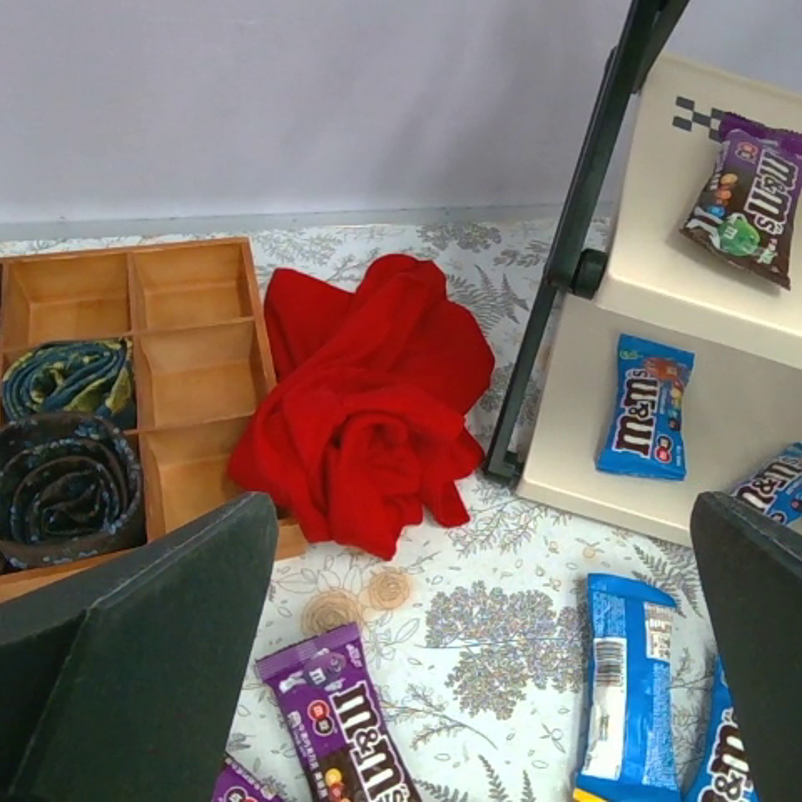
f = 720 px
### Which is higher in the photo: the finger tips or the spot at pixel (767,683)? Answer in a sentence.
In the photo, the finger tips appear higher than the spot at pixel (767,683).

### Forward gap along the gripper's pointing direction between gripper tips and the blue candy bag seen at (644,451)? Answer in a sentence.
Counting only the direction the gripper points, the blue candy bag seen at (644,451) is ahead of the jaw tips by 23.3 centimeters.

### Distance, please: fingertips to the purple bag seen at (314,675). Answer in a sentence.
From the fingertips, the distance to the purple bag seen at (314,675) comes to 32.7 centimeters.

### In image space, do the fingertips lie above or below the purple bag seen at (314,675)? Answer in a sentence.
The fingertips appear above the purple bag seen at (314,675) in the photo.

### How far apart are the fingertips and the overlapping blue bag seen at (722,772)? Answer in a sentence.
The straight-line distance between the gripper tips and the overlapping blue bag seen at (722,772) is 37.4 centimeters.

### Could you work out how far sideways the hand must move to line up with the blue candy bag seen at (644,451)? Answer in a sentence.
To line the gripper up with the blue candy bag seen at (644,451), it needs to move 10.9 centimeters to the right.

